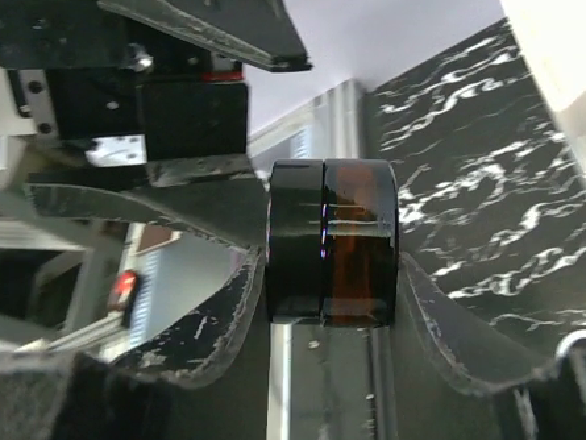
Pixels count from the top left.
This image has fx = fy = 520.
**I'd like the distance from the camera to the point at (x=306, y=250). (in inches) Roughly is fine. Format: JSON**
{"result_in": 5}

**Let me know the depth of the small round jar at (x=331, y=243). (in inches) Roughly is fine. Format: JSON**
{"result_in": 5}

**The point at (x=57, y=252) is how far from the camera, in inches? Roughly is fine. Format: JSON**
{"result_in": 104}

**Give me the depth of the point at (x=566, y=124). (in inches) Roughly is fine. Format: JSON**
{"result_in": 13}

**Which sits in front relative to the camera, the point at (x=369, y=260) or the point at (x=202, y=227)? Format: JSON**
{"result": "point at (x=369, y=260)"}

